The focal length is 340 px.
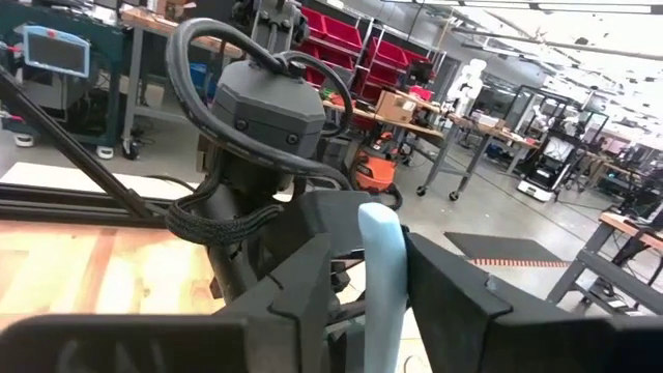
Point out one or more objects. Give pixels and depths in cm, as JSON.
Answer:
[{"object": "light-blue handle", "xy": [378, 280], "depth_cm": 10.2}]

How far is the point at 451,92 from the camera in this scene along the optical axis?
327.3cm

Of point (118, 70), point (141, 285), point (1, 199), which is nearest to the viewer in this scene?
point (141, 285)

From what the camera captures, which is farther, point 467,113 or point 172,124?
point 467,113

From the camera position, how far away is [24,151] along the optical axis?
1.980 m

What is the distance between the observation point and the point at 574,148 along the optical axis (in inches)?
196.14

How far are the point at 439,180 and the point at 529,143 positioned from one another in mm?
1773

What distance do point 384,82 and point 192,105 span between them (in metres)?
4.619

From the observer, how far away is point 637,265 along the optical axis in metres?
2.415

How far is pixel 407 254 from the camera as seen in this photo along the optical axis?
10.0 centimetres

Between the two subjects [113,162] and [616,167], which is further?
[616,167]

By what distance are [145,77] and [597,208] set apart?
250.43 inches

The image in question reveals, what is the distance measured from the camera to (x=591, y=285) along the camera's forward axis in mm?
2407

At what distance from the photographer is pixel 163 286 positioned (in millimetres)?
471

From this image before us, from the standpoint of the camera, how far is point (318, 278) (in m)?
0.077

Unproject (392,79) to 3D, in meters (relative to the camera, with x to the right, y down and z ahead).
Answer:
(0.800, -1.456, 4.510)

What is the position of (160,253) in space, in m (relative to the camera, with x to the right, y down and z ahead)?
(-0.270, 0.103, 0.524)

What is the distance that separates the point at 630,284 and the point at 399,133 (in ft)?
7.006
